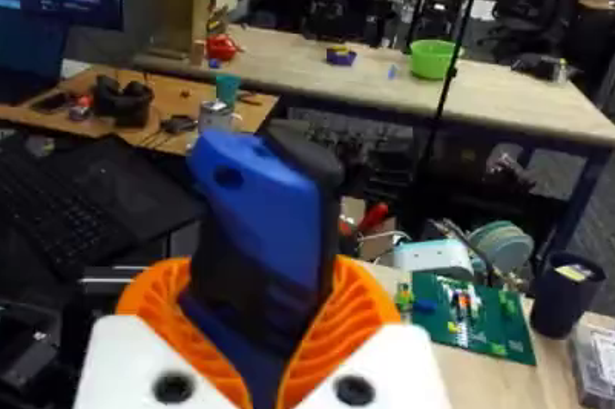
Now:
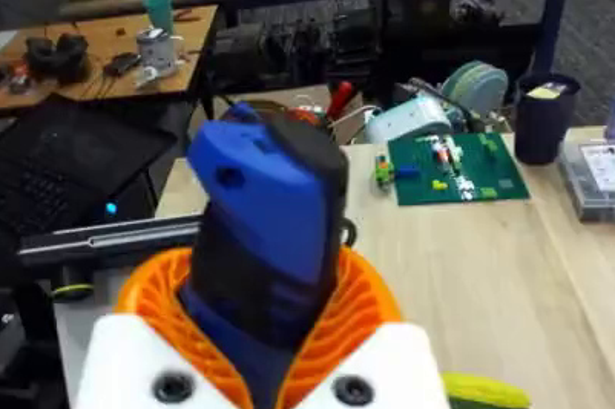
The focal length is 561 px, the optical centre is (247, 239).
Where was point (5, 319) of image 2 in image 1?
[37, 336]
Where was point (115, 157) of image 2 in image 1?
[154, 208]
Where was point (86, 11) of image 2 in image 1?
[159, 67]
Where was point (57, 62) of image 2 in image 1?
[121, 104]
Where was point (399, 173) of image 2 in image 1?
[417, 305]
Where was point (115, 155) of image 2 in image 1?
[154, 206]
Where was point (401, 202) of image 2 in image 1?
hidden
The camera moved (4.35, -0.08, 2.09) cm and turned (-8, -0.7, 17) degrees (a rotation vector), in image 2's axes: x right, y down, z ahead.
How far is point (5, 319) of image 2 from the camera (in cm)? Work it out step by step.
Match in image 1: (37, 336)
Lens distortion: small
Without the rotation = (37, 336) rotated by (8, 0.7, -17) degrees = (74, 312)
Shift in x = 74 − 5 = 69 px
Pixels from centre = 74 − 247 = -173 px
Depth = (focal length × move right − pixels from centre × move ahead) ÷ shift = (561 × 4.35 − (-173) × 2.09) ÷ 69 = (2440.35 − (-361.57)) ÷ 69 = 2801.92 ÷ 69 = 40.6 cm
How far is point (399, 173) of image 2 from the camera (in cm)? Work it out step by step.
Match in image 1: (417, 305)
Lens distortion: small
Without the rotation = (417, 305) rotated by (8, 0.7, -17) degrees = (425, 174)
Shift in x = 425 − 399 = 26 px
Pixels from centre = 425 − 247 = 178 px
Depth = (focal length × move right − pixels from centre × move ahead) ÷ shift = (561 × 4.35 − 178 × 2.09) ÷ 26 = (2440.35 − 372.02) ÷ 26 = 2068.33 ÷ 26 = 79.6 cm
